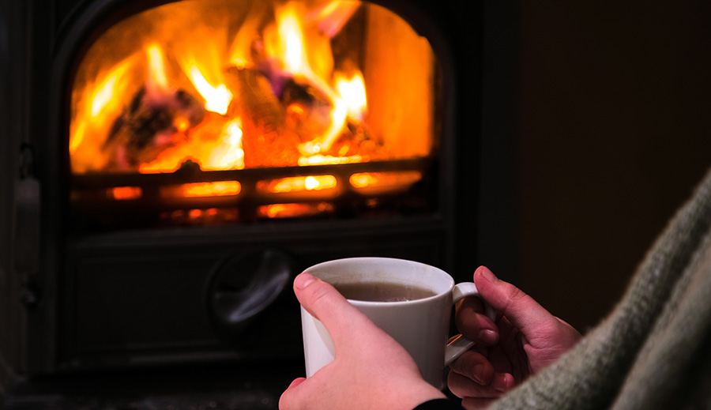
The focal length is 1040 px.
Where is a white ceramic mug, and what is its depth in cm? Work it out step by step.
Pixel: (396, 316)
Endpoints: (302, 308), (492, 317)
Apparent size = sqrt((492 - 302)^2 + (317 - 308)^2) = 190 px
Physical size: about 11.3 cm
Distance = focal length * physical size / apparent size = 1040 * 11.3 / 190 = 61.9 cm
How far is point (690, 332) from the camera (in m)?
0.47
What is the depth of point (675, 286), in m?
0.49
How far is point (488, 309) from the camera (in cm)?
68.6
